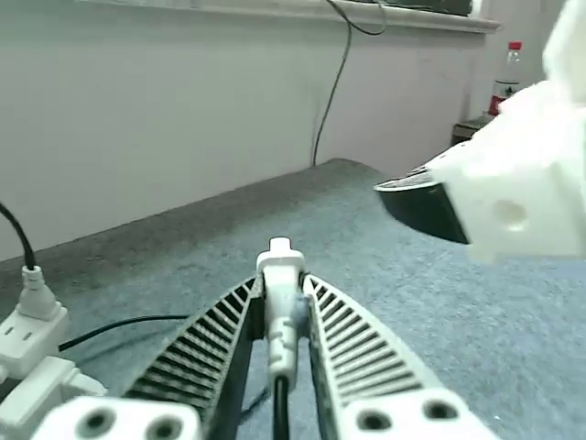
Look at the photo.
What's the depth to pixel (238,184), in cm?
62 cm

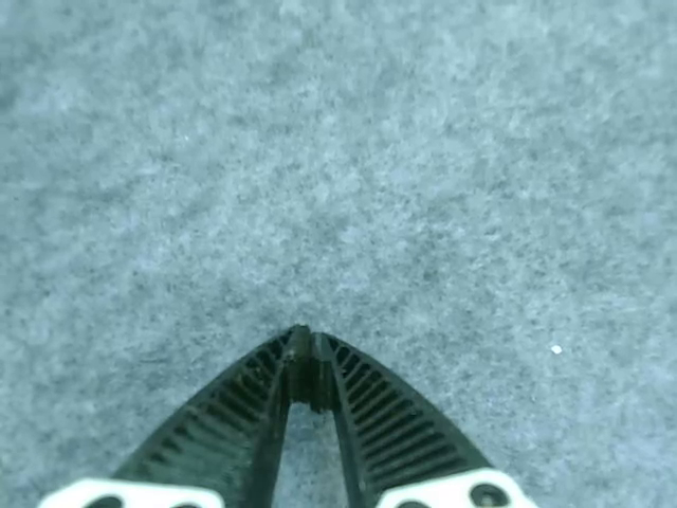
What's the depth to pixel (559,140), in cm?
13 cm

